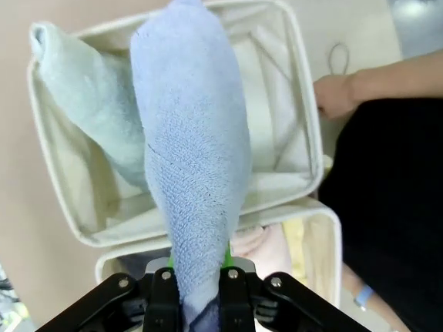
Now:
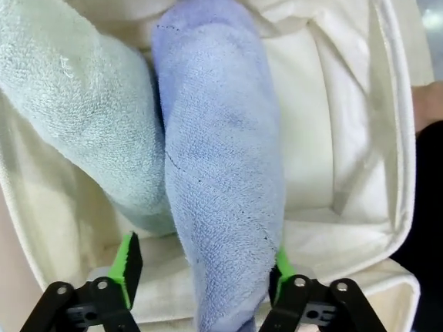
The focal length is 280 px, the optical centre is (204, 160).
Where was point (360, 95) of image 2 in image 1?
[287, 83]
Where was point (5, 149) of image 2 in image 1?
[46, 127]
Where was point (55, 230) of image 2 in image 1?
[76, 181]
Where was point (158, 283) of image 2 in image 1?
[146, 213]
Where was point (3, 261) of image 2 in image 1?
[21, 228]
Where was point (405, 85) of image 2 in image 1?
[308, 74]
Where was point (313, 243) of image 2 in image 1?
[250, 185]
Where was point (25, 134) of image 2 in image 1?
[57, 118]
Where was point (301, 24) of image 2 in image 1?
[243, 35]
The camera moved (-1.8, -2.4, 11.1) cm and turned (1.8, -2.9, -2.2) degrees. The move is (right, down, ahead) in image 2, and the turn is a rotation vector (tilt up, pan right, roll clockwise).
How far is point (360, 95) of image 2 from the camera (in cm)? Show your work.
Same point in image 1: (287, 83)
Lens distortion: too large to triangulate
Depth by eye ≈ 22.9 cm
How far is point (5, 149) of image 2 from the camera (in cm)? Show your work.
Same point in image 1: (46, 127)
Lens distortion: too large to triangulate
Depth by eye ≈ 14.8 cm
